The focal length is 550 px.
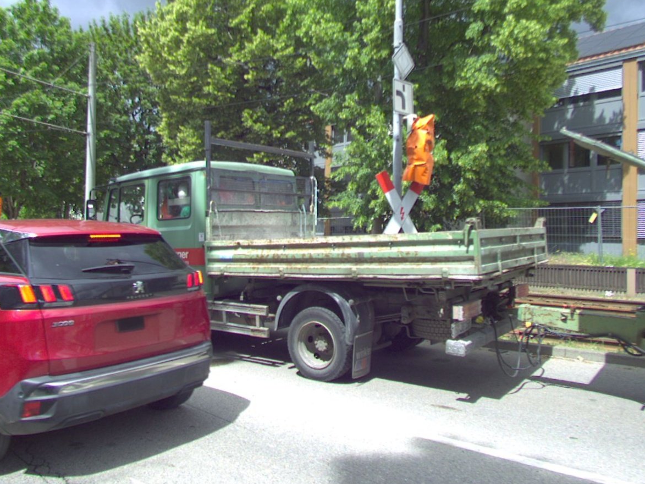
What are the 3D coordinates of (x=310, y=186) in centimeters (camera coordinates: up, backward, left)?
(78, -796, 18)

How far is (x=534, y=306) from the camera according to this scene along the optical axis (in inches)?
208

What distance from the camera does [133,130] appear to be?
105ft

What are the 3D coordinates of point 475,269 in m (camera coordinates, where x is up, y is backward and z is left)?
(-0.21, -4.52, -1.20)

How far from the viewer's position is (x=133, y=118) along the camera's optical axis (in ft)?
127

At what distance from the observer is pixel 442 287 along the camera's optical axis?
5293mm

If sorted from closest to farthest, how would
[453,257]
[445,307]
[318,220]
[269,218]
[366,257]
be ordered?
[453,257] → [366,257] → [445,307] → [269,218] → [318,220]

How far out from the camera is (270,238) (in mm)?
7281

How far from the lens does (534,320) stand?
5.37m

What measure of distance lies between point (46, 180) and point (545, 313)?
111 ft

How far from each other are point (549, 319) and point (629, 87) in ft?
66.0

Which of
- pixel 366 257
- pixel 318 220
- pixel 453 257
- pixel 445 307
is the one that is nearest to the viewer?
pixel 453 257

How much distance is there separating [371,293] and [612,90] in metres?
21.9

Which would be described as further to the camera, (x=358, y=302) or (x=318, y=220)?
(x=318, y=220)

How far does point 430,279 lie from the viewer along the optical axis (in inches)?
188

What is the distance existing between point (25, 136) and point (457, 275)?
96.6ft

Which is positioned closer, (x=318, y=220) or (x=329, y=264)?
(x=329, y=264)

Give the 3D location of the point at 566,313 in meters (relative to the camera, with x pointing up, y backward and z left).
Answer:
(-0.61, -5.16, -2.15)

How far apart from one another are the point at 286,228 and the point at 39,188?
25076mm

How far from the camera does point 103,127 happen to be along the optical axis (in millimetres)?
32631

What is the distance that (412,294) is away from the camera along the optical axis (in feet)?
17.2

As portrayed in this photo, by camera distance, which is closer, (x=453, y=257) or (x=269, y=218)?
(x=453, y=257)

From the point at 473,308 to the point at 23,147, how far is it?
90.2ft
